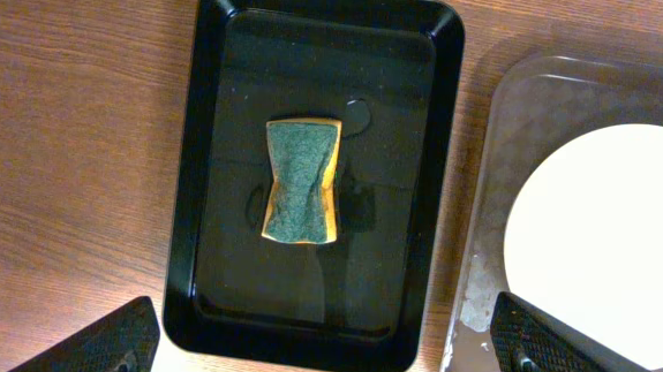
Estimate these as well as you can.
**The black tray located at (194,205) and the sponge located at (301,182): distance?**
9.0cm

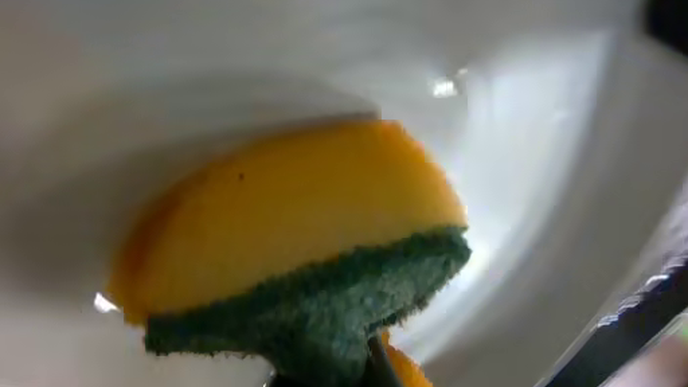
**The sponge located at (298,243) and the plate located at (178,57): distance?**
3.7cm

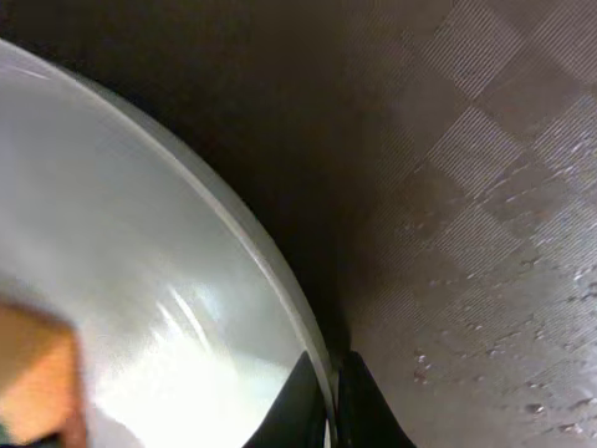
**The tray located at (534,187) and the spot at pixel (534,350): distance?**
3.7cm

